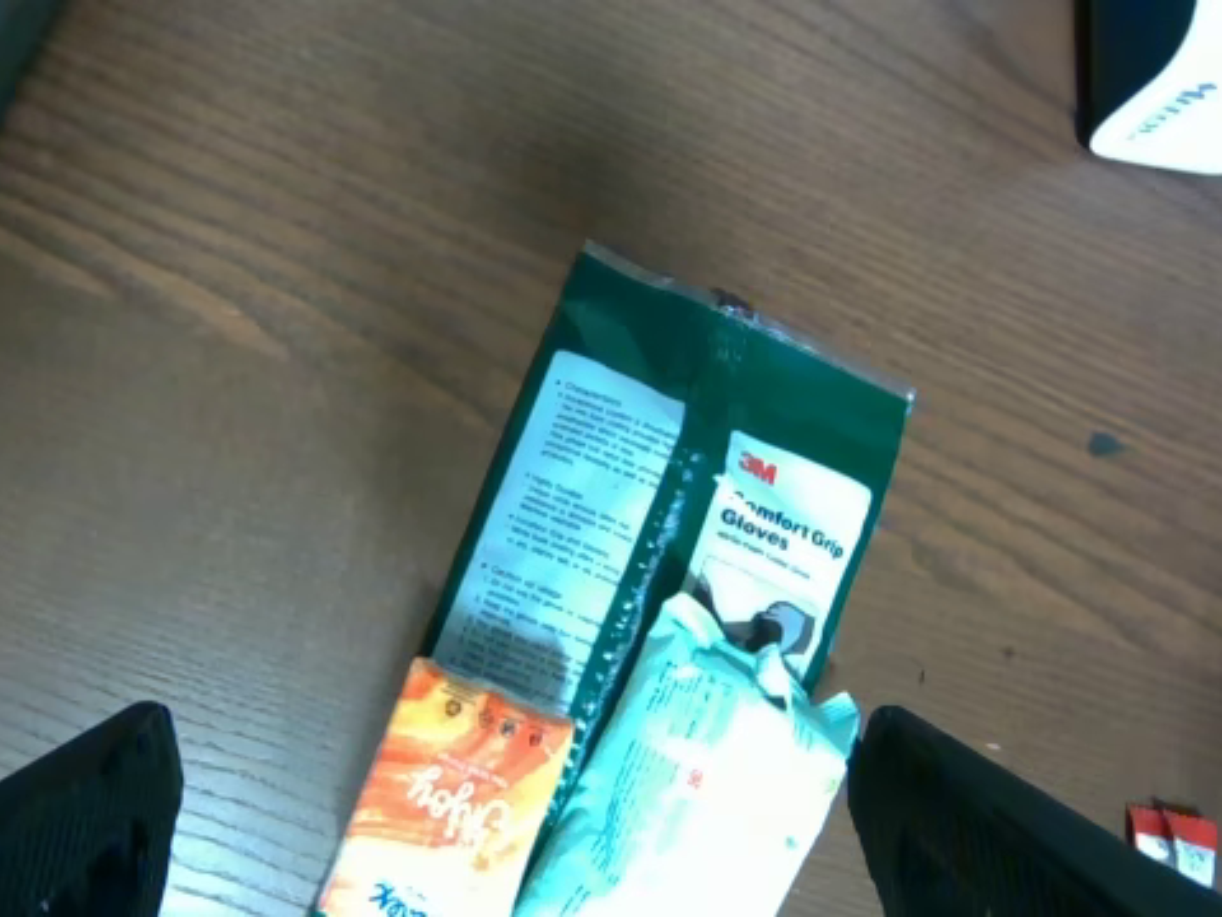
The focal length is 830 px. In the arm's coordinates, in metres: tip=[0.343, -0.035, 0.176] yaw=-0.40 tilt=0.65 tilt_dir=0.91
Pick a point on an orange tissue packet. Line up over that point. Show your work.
Orange tissue packet: pixel (456, 798)
Going straight down, the gripper lands at: (397, 651)
Error right in the picture ≈ 0.015 m
Error up in the picture ≈ -0.038 m
Picture right, in the arm's axes = (cos(yaw), sin(yaw)) = (cos(-0.40), sin(-0.40)) = (0.921, -0.389)
Picture up, in the arm's axes = (-sin(yaw), cos(yaw)) = (0.389, 0.921)
Move = error right × picture right + error up × picture up = 0.015 × (0.921, -0.389) + (-0.038) × (0.389, 0.921) = (-0.001, -0.041) m
Goal = tip + move = (0.343, -0.035) + (-0.001, -0.041) = (0.342, -0.076) m
Length of the move = √((-0.001)² + (-0.041)²) = 0.041 m
Lined up before the move (within 0.02 m)? 0.041 ≥ 0.02, so no
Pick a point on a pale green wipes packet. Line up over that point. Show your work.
Pale green wipes packet: pixel (683, 839)
Going straight down, the gripper lands at: (397, 651)
Error right in the picture ≈ 0.083 m
Error up in the picture ≈ -0.053 m
Picture right, in the arm's axes = (cos(yaw), sin(yaw)) = (cos(-0.40), sin(-0.40)) = (0.921, -0.389)
Picture up, in the arm's axes = (-sin(yaw), cos(yaw)) = (0.389, 0.921)
Move = error right × picture right + error up × picture up = 0.083 × (0.921, -0.389) + (-0.053) × (0.389, 0.921) = (0.056, -0.081) m
Goal = tip + move = (0.343, -0.035) + (0.056, -0.081) = (0.399, -0.116) m
Length of the move = √(0.056² + (-0.081)²) = 0.098 m
Lined up before the move (within 0.02 m)? 0.098 ≥ 0.02, so no
